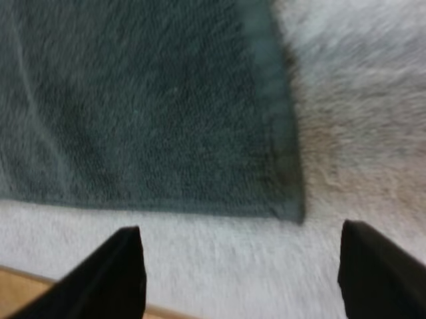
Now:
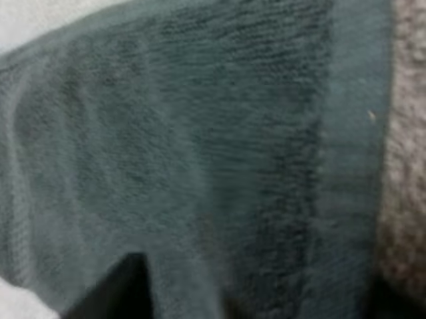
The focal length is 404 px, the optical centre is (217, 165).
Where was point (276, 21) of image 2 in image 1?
out of view
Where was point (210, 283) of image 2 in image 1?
out of view
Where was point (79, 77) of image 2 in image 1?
out of view
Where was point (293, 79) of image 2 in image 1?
out of view
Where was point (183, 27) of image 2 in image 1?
out of view
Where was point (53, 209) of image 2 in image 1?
out of view
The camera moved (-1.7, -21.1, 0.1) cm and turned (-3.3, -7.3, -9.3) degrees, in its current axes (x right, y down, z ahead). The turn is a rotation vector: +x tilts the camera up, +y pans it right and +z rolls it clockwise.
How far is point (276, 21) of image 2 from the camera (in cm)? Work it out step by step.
In image 1: out of view, so can't triangulate
Estimated depth ≈ 11.3 cm
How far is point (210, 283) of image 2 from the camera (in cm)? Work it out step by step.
In image 1: out of view, so can't triangulate
Estimated depth ≈ 14.5 cm
